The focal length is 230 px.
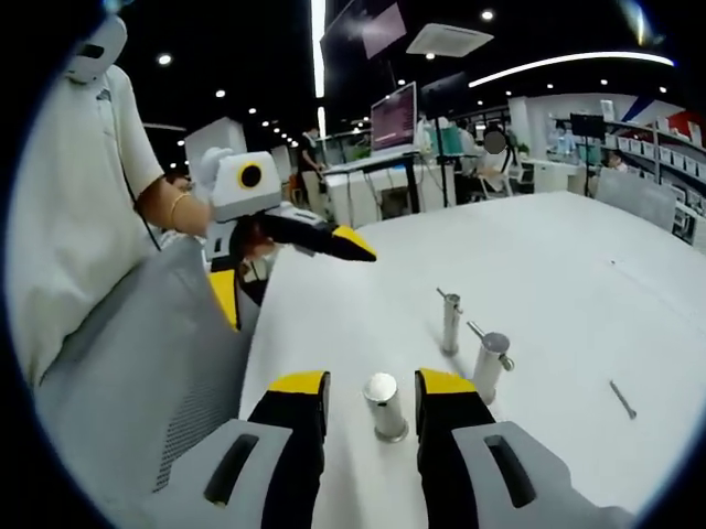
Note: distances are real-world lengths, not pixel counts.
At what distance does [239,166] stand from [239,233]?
69 millimetres

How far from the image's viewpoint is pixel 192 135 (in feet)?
9.789

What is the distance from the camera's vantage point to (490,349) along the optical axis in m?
0.120

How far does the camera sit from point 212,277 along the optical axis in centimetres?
16.6

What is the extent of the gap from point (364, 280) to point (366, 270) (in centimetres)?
3.3

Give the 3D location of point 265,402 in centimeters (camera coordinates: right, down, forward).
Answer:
(-4.0, 5.4, 7.7)

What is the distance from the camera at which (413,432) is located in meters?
0.139

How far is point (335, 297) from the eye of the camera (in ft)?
1.082

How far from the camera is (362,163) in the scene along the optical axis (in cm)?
59.9

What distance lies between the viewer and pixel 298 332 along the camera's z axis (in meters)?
0.270

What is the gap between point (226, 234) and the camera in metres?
0.193

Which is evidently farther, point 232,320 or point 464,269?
point 464,269

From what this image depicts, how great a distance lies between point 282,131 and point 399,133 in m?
5.470

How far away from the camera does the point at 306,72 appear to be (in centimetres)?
286.2

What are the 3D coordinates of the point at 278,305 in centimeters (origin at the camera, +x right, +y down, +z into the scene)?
(-13.0, 5.6, 33.3)

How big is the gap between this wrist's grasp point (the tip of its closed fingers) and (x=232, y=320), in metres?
0.109

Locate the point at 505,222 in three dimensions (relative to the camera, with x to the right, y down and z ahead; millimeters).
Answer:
(339, -113, 483)

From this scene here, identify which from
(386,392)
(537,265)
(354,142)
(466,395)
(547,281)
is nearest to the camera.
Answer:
(466,395)

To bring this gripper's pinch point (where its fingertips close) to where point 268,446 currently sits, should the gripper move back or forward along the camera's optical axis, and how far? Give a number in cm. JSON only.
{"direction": "back", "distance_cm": 7.3}

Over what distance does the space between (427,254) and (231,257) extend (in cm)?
31.8

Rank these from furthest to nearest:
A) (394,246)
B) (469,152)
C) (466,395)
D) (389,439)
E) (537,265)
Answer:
1. (469,152)
2. (394,246)
3. (537,265)
4. (389,439)
5. (466,395)

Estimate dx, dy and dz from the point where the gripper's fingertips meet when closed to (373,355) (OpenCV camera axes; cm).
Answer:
(0.4, 2.3, 9.4)

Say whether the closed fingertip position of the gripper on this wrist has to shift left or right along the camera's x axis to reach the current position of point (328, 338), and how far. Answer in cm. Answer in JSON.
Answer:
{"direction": "left", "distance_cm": 4.5}

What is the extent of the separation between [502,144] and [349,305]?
7.333 feet

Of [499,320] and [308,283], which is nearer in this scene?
[499,320]

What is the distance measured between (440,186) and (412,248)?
1.836m

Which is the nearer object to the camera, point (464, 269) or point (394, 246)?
point (464, 269)
